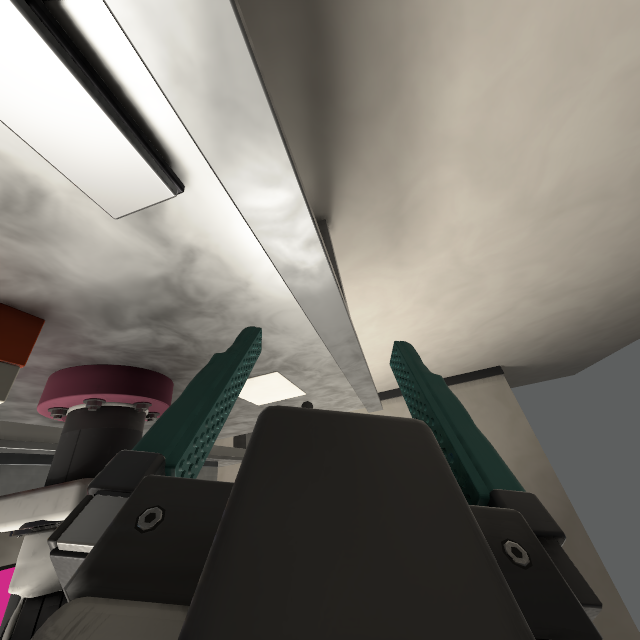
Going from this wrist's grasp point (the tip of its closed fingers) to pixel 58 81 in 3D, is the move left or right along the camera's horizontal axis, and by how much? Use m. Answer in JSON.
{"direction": "left", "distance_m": 0.124}

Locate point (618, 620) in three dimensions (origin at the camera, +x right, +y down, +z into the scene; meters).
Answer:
(2.837, 2.856, 2.549)

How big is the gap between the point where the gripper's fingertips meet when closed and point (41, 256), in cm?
25.1

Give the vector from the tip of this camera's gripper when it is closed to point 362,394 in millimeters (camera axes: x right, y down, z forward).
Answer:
(104, 173, 513)

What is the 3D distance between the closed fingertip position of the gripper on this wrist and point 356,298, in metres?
1.711

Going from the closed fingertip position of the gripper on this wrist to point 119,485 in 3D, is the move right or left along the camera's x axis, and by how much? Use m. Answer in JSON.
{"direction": "left", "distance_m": 0.050}

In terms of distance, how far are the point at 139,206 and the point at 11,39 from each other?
0.260 feet

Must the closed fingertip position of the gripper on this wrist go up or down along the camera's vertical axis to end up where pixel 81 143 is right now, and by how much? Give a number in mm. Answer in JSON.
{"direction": "up", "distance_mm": 111}

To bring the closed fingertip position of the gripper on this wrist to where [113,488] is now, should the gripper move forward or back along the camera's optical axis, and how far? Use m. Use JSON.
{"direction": "back", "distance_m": 0.107}

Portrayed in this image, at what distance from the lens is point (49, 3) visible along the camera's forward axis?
0.117 metres

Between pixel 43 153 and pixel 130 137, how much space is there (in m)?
0.047

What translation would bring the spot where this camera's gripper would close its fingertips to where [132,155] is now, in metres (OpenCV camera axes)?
(-0.111, -0.110, -0.015)

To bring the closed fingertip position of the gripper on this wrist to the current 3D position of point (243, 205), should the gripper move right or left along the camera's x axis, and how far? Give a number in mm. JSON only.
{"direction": "left", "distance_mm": 59}

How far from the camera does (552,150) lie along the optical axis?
3.719 feet

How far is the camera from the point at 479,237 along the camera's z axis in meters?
1.518

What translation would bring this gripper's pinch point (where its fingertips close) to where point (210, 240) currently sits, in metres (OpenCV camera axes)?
(-0.100, -0.086, 0.066)

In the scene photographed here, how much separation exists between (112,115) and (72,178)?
49 mm

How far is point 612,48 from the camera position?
864mm

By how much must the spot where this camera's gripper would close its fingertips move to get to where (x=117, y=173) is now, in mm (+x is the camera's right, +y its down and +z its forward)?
(-125, -103, -8)

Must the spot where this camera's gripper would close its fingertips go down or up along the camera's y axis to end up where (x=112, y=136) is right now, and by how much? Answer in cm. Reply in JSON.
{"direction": "up", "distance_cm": 11.5}
